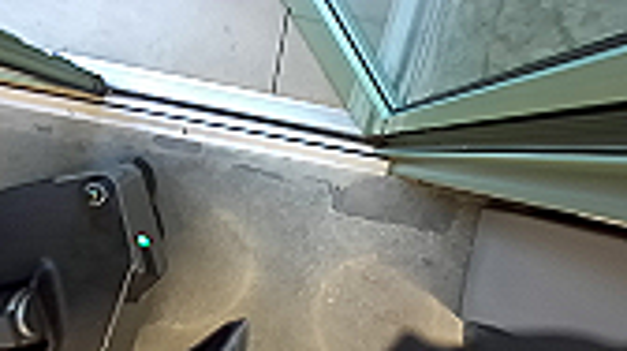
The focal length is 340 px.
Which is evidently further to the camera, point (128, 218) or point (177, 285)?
point (177, 285)

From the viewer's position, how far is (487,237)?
1091 millimetres

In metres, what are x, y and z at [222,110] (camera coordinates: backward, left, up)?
(-1.103, 0.296, 0.215)

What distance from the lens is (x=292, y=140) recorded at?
111.0 centimetres

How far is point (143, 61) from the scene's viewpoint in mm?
1091

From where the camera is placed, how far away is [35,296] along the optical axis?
802mm

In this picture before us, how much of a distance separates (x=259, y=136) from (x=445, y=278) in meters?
0.79

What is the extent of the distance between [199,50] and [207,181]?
1.415 ft

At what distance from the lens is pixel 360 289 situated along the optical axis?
1126mm

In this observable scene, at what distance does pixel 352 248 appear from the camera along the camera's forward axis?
111.9cm

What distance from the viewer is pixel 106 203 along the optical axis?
0.82m

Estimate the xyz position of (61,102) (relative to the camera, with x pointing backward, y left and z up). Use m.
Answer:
(-1.035, 0.774, 0.226)

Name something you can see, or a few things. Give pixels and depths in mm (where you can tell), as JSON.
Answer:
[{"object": "metal threshold", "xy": [236, 121], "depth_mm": 1106}, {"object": "green-framed glass panel", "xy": [375, 121]}]

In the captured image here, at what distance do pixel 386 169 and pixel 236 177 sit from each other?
0.49 m

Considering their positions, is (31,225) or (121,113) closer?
(31,225)

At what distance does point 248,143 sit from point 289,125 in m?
0.15

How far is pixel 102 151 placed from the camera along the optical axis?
1.04 meters
